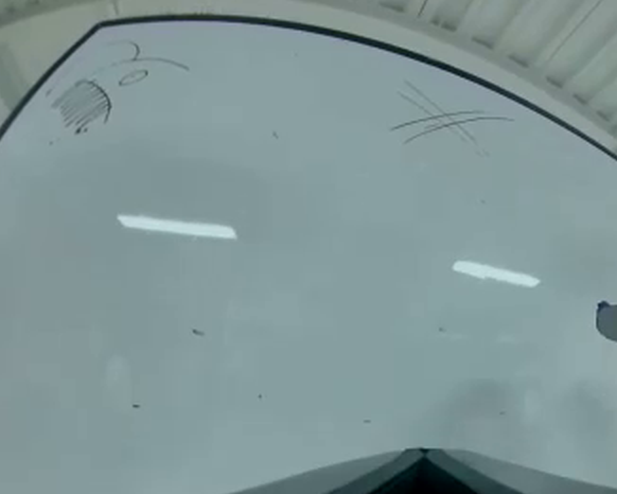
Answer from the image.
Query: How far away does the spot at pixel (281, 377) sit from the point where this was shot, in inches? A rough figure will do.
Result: 8 inches
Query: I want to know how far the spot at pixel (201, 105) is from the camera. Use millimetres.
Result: 341 millimetres
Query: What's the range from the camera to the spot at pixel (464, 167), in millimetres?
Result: 319 millimetres
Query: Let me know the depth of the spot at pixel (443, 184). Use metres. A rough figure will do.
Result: 0.30 metres
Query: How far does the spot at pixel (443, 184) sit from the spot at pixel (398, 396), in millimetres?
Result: 235 millimetres
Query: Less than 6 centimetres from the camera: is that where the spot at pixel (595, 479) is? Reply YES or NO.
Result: NO
